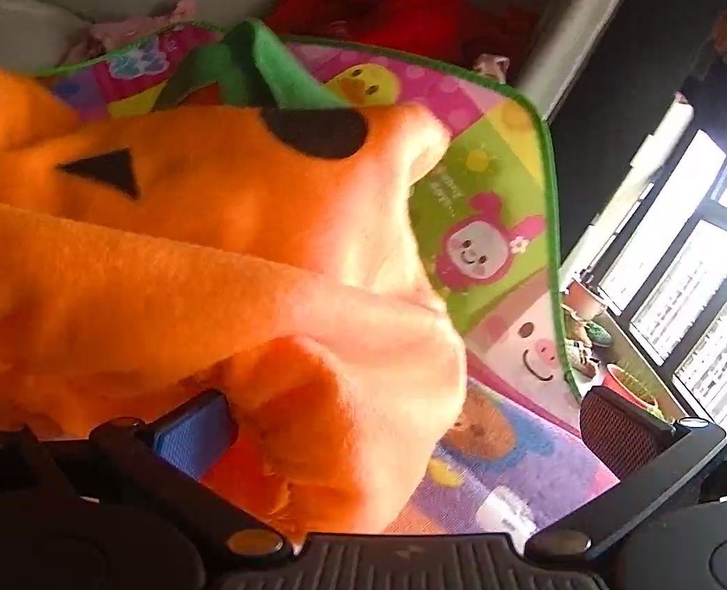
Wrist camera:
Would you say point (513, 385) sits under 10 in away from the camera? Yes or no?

no

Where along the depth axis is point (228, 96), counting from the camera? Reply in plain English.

Looking through the camera, point (228, 96) is about 10.6 in away.

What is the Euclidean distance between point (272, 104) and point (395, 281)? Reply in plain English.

Between point (272, 104) and point (395, 281), the distance is 4.6 in.

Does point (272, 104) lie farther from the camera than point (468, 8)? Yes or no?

no

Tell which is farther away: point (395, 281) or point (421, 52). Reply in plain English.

Seen from the camera, of point (395, 281) and point (421, 52) the further one is point (421, 52).

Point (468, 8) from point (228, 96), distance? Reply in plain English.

Going straight from point (468, 8) to point (228, 96) covers 37.9 in.

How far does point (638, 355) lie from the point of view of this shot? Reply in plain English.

Looking through the camera, point (638, 355) is about 105.2 in away.

